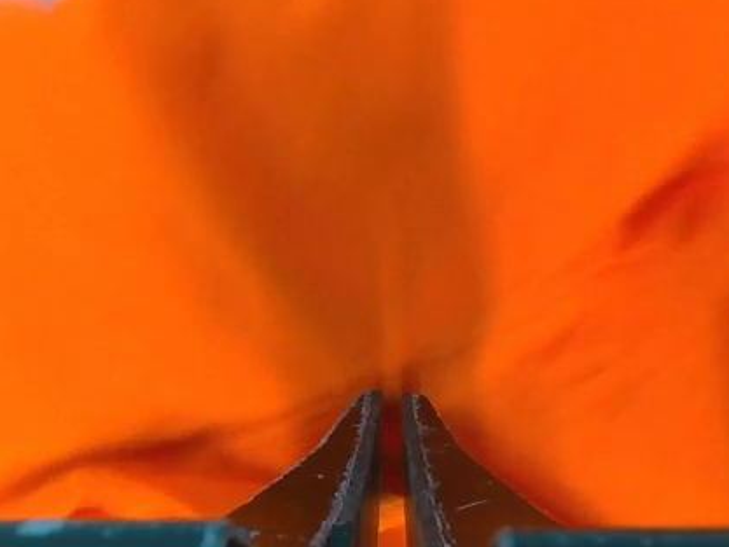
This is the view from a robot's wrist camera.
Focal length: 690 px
What's the distance to point [479, 301] from the camera position?
A) 129 millimeters
B) 68 millimeters
C) 244 millimeters
A

what is distance between point [479, 301] and point [170, 222]
A) 231 millimeters
B) 123 millimeters
C) 66 millimeters
D) 35 millimeters
C

At what distance from the camera does point [390, 261] appear?
A) 72 millimeters
B) 131 millimeters
B

please estimate depth for point [280, 415]
A) 77 millimeters
B) 143 millimeters
B

